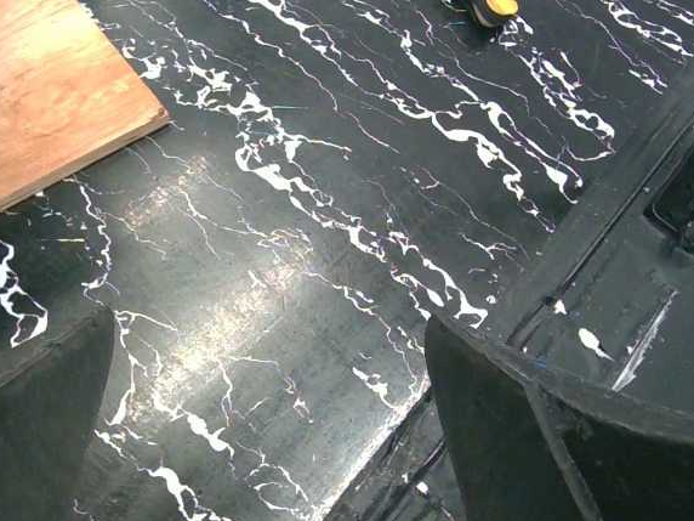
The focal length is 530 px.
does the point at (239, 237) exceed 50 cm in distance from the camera No
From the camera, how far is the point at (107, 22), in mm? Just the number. 410
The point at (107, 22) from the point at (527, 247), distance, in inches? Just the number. 15.1
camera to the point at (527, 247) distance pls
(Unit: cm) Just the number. 42.3
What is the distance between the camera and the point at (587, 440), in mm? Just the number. 78
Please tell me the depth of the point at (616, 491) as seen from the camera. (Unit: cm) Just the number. 7.2
